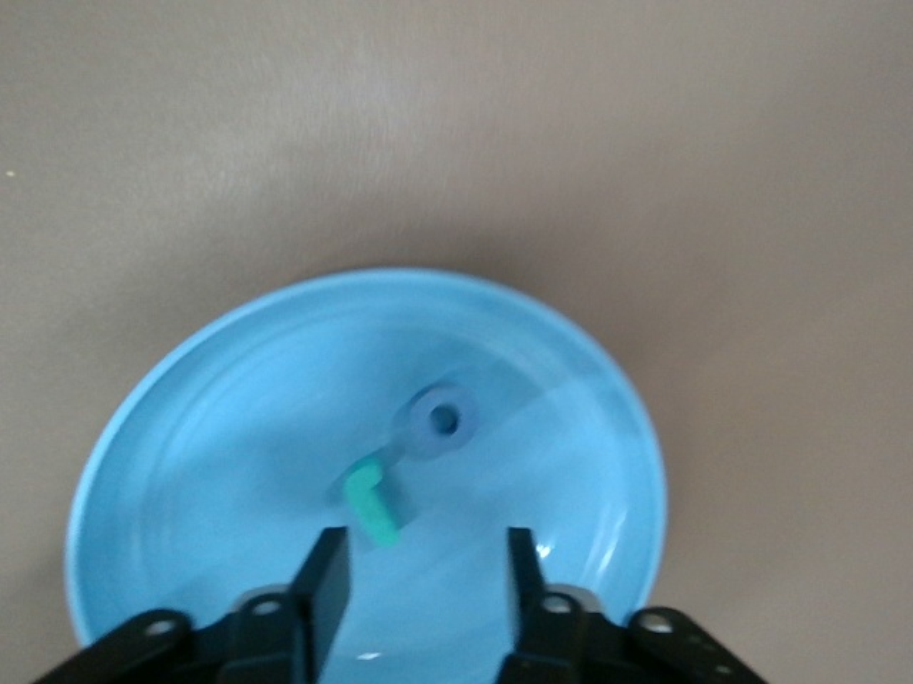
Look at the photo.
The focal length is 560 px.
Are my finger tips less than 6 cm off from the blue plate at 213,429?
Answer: No
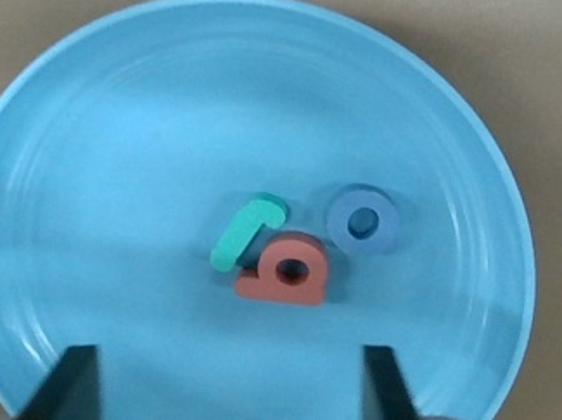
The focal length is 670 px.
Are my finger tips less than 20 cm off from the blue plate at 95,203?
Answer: Yes
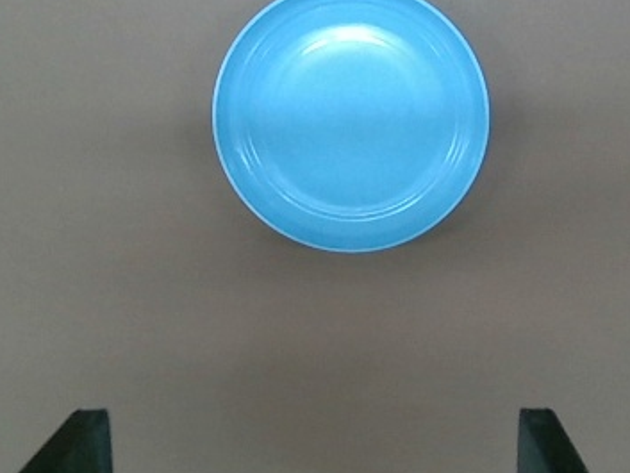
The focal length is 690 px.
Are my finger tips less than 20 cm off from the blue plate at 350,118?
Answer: No
